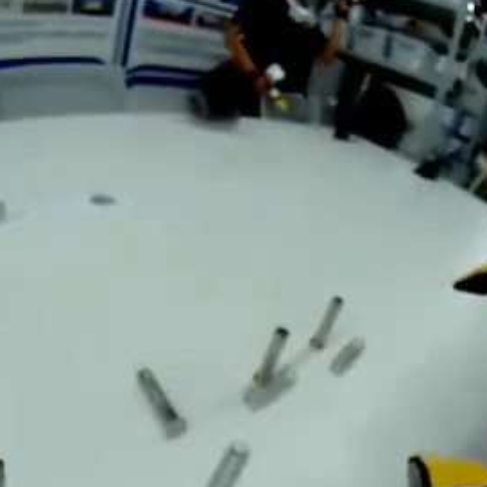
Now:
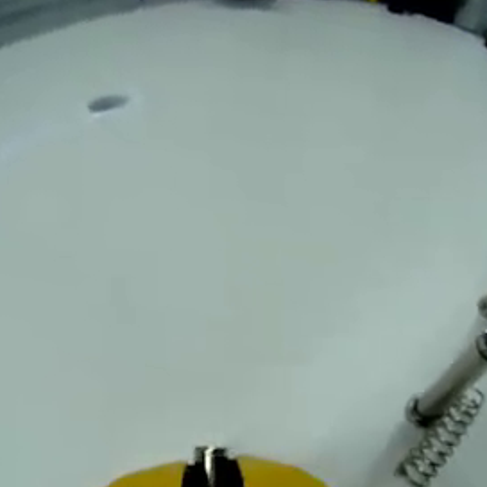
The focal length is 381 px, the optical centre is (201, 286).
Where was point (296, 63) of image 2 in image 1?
[237, 188]
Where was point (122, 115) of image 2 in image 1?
[116, 211]
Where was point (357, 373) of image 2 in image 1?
[231, 359]
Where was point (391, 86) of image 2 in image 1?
[302, 211]
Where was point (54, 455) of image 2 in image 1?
[77, 374]
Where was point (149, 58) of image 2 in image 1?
[134, 167]
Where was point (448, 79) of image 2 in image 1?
[356, 205]
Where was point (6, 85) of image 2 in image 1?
[25, 161]
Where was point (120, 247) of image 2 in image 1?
[114, 289]
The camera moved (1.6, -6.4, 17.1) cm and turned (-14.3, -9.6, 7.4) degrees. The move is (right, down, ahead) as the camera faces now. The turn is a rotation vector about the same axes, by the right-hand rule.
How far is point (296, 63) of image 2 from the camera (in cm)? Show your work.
Same point in image 1: (237, 188)
Lens distortion: too large to triangulate
Depth by eye ≈ 42.0 cm
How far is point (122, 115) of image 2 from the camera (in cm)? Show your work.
Same point in image 1: (116, 211)
Lens distortion: too large to triangulate
Depth by eye ≈ 32.0 cm
